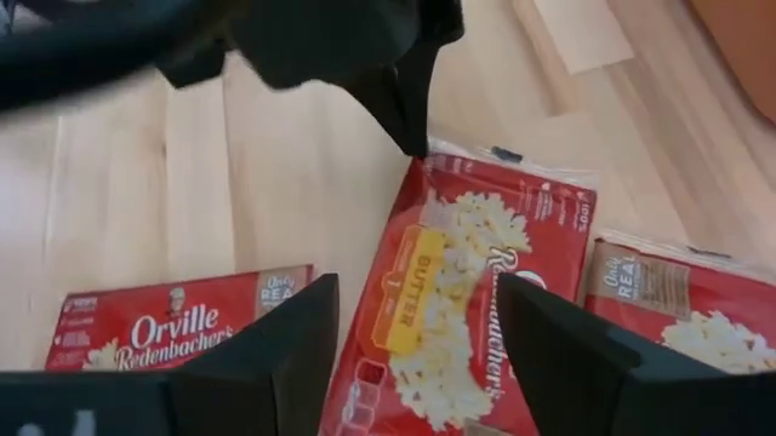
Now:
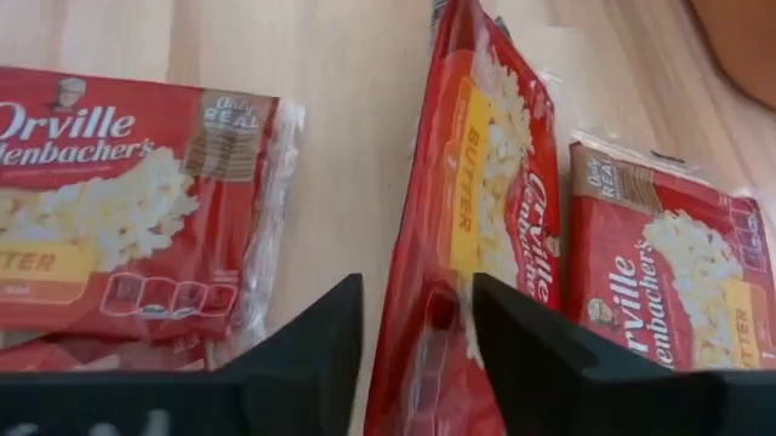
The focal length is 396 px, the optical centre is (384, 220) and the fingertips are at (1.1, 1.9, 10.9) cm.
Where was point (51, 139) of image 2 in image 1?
[172, 339]
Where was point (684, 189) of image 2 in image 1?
[727, 287]
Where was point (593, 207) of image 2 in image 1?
[603, 308]
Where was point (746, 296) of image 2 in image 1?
out of view
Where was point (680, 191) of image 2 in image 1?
[722, 290]
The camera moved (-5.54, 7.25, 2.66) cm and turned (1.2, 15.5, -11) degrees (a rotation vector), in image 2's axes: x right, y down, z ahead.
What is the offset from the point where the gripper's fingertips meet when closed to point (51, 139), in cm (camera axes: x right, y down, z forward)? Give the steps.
Same point in image 1: (172, 339)
Lens distortion: small
Without the rotation = (172, 339) rotated by (-1.2, -15.5, 11) degrees = (-22, 312)
Parallax in y = 312 − 139 = 173 px
Pixels from centre = 312 − 220 = 92 px
Depth = (focal length × move down − pixels from centre × move ahead) / parallax = (396 × 7.25 − 92 × 2.66) / 173 = (2871 − 244.72) / 173 = 2626.28 / 173 = 15.2 cm
Right of the camera ≈ -13.0 cm
Down from the camera ≈ -3.1 cm
From the fingertips = (right, down, depth) − fingertips = (-13.0, -3.1, 15.2) − (1.1, 1.9, 10.9) = (-14.1, -5.0, 4.3) cm
Between the fingers? no
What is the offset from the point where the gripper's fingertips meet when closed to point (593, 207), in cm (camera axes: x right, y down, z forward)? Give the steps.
Same point in image 1: (603, 308)
Lens distortion: small
Without the rotation = (603, 308) rotated by (-1.2, -15.5, 11) degrees = (461, 335)
Parallax in x = 461 − 593 = -132 px
Pixels from centre = 461 − 384 = 77 px
Depth = (focal length × move right − pixels from centre × move ahead) / parallax = (396 × (-5.54) − 77 × 2.66) / (-132) = (-2193.84 − 204.82) / (-132) = -2398.66 / (-132) = 18.2 cm
Right of the camera = (x − centre x) × depth / focal length = (593 − 384) × 18.2 / 396 = 9.6 cm
Down from the camera = (y − centre y) × depth / focal length = (207 − 220) × 18.2 / 396 = -0.6 cm
From the fingertips = (right, down, depth) − fingertips = (9.6, -0.6, 18.2) − (1.1, 1.9, 10.9) = (8.5, -2.5, 7.3) cm
Between the fingers? no
